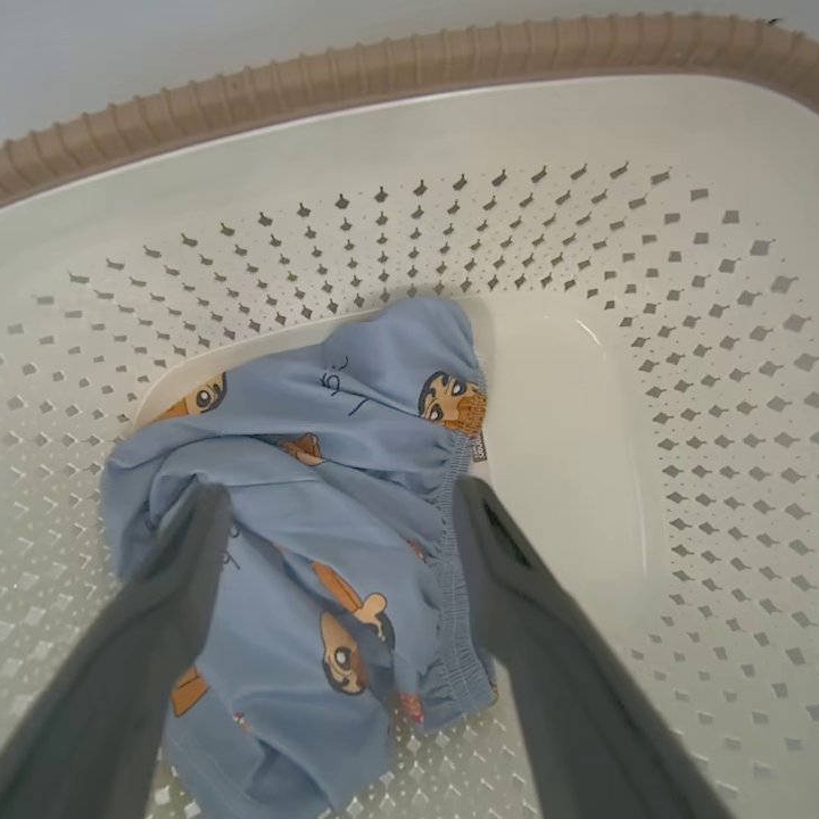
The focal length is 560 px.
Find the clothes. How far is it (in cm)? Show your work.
Pixel: (339, 422)
Opposite edges: (265, 358), (386, 770)
Size in the image = √((386 − 265)² + (770 − 358)²) = 429 px
Actual size ≈ 16.8 cm
Depth = focal length × actual size / size in the image = 560 × 16.8 / 429 = 21.9 cm
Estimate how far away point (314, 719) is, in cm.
19.9
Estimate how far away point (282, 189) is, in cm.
14.5
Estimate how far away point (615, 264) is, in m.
0.203
